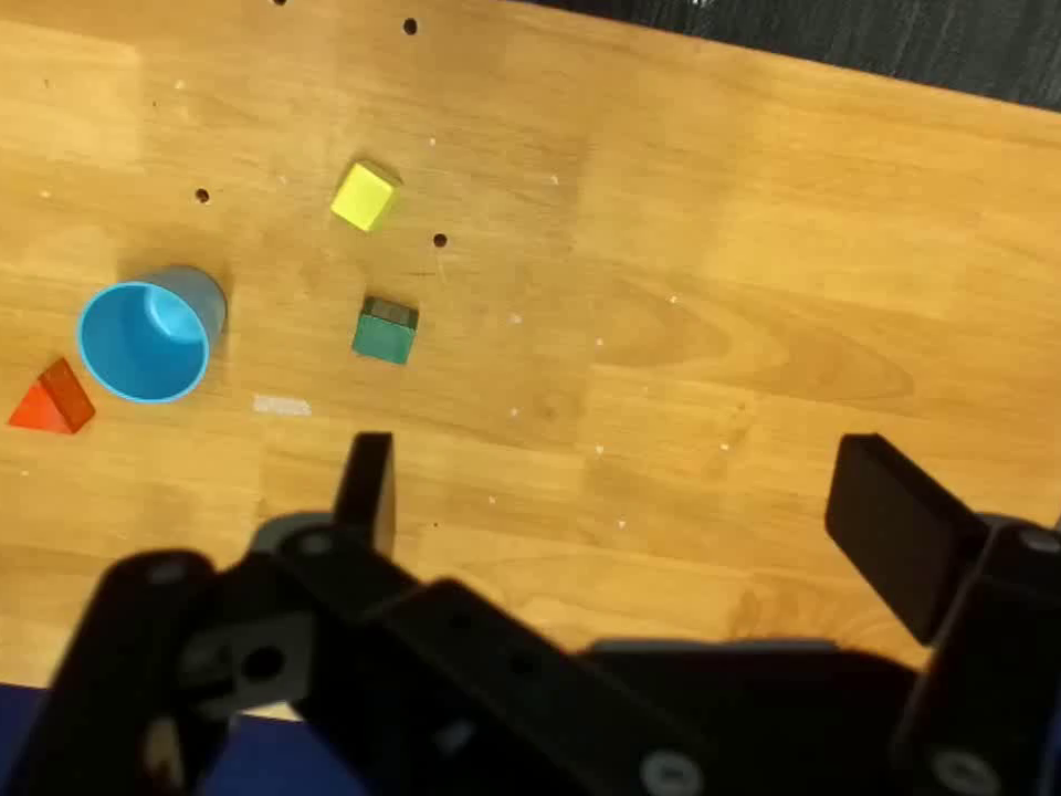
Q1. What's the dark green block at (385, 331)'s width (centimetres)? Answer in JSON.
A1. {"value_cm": 3.7}

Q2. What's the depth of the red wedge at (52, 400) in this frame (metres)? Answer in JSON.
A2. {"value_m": 0.555}

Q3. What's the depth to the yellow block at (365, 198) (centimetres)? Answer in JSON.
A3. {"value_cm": 50.5}

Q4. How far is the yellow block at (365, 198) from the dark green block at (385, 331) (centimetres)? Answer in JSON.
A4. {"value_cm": 8.4}

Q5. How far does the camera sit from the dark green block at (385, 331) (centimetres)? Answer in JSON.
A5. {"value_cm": 52.2}

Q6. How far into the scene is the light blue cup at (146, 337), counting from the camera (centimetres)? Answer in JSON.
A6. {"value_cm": 53.2}

